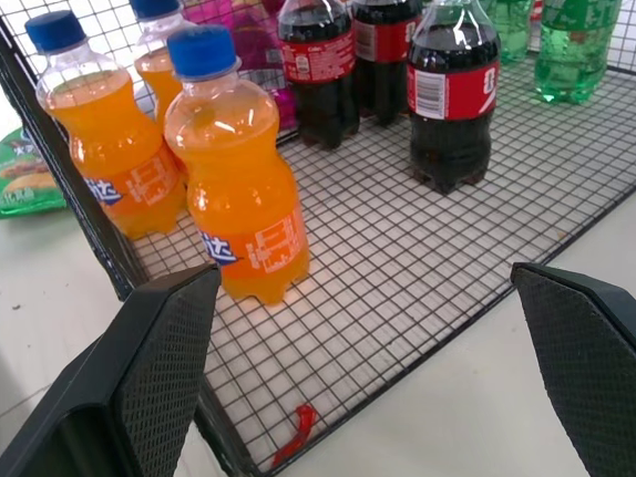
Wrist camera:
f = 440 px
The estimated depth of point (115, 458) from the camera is 6.1 centimeters.
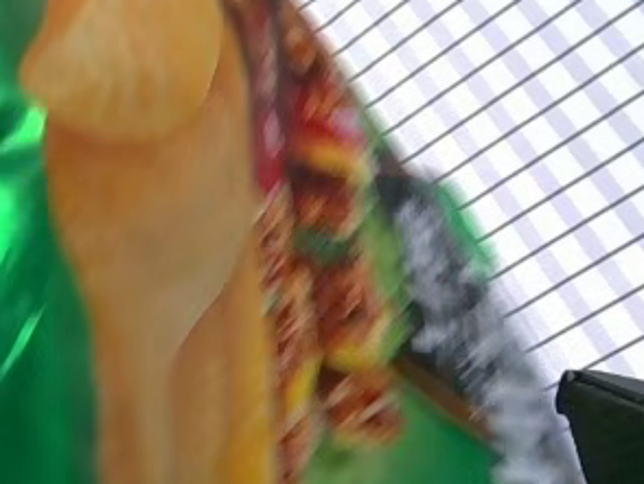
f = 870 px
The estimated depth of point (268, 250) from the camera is 10.9 centimeters.
